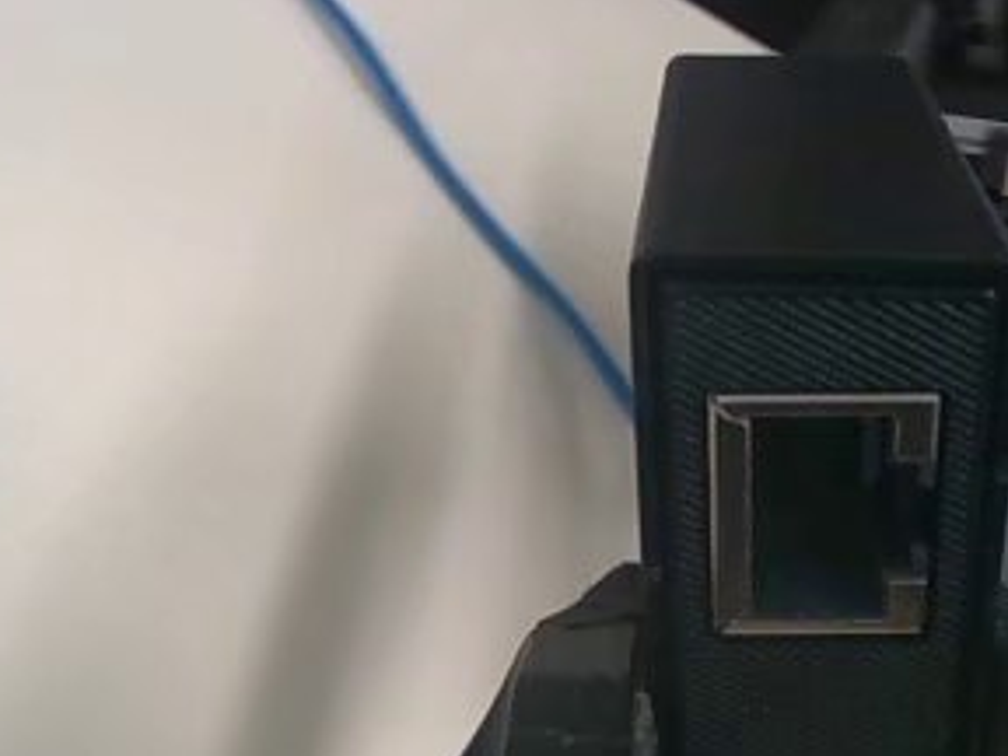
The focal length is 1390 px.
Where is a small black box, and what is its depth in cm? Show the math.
Pixel: (820, 267)
Opposite edges: (645, 560), (999, 560)
Size in the image = 999 − 645 = 354 px
Actual size ≈ 2.0 cm
Distance from the camera = focal length × actual size ÷ size in the image = 1390 × 2.0 ÷ 354 = 7.9 cm
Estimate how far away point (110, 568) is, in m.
0.220
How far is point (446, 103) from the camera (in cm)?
40.0
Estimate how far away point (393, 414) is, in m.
0.285
